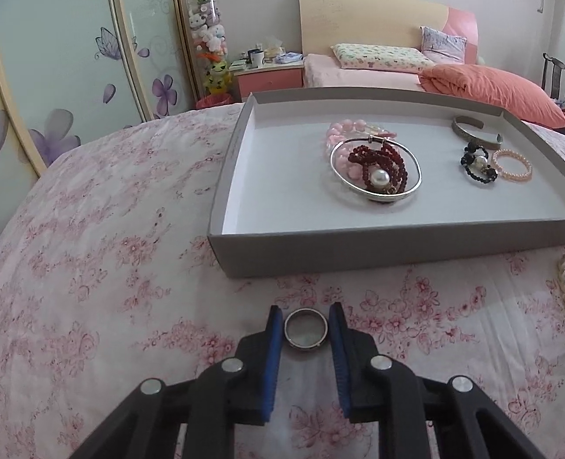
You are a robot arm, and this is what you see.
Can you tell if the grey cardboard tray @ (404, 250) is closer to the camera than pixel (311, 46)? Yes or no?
Yes
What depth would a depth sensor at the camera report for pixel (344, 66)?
1.409m
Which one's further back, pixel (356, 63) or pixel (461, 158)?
Pixel (356, 63)
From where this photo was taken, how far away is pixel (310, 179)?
0.197m
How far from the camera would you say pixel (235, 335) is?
0.123m
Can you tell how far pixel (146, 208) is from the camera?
0.201m
